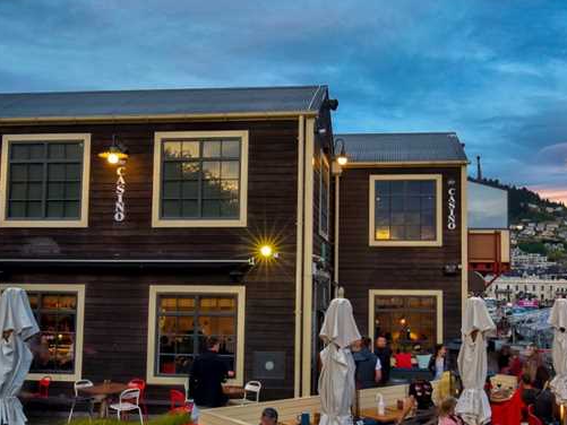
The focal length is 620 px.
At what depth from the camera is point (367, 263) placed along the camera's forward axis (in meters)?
19.9

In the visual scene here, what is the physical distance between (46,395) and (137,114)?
7.18 m

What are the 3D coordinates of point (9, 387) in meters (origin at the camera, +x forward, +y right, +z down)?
(6.81, -2.97, 1.91)

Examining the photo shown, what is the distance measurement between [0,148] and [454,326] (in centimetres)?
1380

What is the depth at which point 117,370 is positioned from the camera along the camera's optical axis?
1508 centimetres

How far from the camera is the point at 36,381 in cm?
1538

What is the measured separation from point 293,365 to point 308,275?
215 centimetres

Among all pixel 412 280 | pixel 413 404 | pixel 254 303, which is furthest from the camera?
pixel 412 280

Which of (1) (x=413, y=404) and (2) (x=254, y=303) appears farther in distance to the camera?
(2) (x=254, y=303)

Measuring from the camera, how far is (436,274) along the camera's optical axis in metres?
19.3

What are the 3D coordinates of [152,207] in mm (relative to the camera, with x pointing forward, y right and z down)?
(15530, -3225, -107)

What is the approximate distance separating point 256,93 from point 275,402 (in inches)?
354

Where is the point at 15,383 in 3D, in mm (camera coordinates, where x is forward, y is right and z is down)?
(6839, -2922, 1881)

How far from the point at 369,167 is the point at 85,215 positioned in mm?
9121

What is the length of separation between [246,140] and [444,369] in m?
8.43

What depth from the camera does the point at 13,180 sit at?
1634 cm

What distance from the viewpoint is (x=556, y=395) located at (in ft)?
32.6

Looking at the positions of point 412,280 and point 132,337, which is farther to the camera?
point 412,280

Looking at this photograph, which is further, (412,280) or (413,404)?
(412,280)

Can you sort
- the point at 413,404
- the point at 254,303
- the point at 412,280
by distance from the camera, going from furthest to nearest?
the point at 412,280 > the point at 254,303 > the point at 413,404

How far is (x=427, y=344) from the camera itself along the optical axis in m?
19.3

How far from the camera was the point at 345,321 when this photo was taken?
748 cm

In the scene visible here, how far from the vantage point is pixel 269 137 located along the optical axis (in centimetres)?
1522
